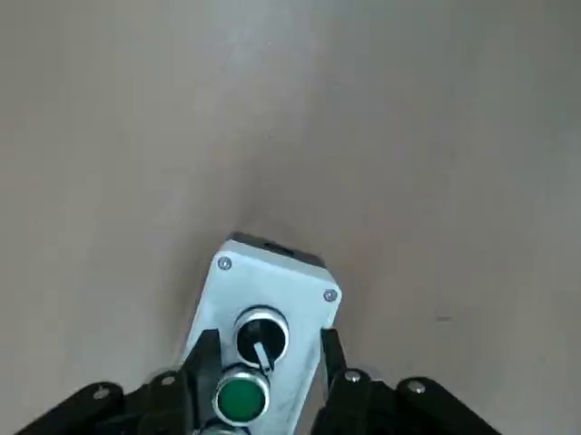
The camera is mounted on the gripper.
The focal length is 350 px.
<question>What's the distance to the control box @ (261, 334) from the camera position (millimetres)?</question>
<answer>173 mm</answer>
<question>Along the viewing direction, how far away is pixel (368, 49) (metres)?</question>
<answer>0.232 m</answer>
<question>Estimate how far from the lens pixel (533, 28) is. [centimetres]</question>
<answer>23.8 cm</answer>
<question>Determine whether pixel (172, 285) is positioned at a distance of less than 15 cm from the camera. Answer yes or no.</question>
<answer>no</answer>
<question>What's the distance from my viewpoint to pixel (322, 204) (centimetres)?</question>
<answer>24.3 cm</answer>
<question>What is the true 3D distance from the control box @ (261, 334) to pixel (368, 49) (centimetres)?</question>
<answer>19.2 cm</answer>
